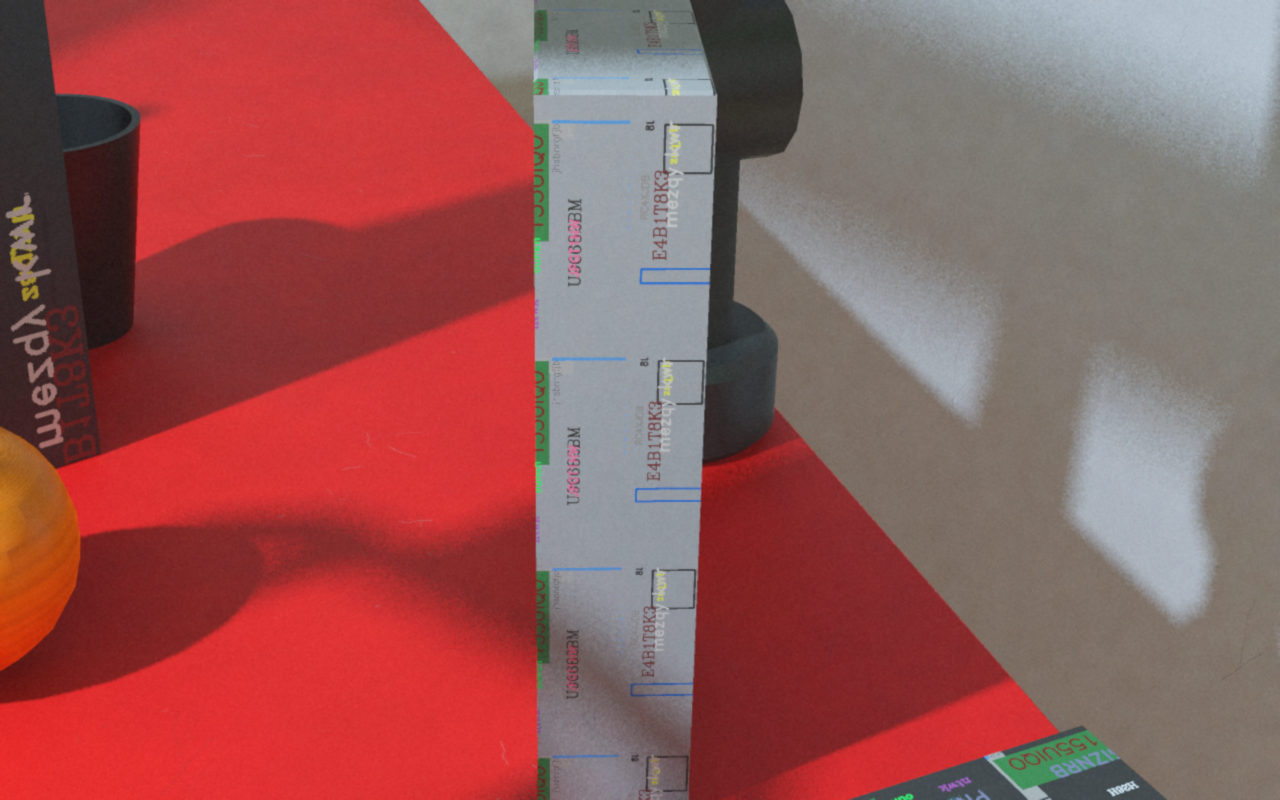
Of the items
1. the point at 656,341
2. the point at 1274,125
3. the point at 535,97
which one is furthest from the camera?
the point at 1274,125

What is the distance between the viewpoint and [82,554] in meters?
0.545

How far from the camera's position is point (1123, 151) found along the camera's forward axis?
1.048 meters

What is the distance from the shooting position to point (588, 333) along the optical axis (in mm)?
387

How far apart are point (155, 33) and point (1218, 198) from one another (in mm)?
594

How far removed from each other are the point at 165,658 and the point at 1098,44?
0.737m

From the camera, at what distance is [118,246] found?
26.00 inches

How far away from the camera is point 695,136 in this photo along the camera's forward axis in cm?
36.8

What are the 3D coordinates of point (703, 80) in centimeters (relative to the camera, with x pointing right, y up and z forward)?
(1.3, 6.5, 37.1)

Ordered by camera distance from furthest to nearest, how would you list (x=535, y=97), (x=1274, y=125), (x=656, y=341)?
(x=1274, y=125), (x=656, y=341), (x=535, y=97)

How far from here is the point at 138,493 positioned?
57.8 centimetres

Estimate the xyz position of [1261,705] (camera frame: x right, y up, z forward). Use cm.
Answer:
(33.5, -16.5, 99.0)

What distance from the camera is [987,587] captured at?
127.6 centimetres

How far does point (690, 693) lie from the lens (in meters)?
0.430

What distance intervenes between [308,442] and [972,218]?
715 mm

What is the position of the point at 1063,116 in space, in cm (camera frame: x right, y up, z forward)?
(25.5, 17.1, 110.4)

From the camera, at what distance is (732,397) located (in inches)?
23.30

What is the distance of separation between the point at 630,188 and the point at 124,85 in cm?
65.2

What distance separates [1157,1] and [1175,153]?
0.273 feet

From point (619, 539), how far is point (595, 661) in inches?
1.31

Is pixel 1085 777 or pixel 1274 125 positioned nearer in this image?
pixel 1085 777
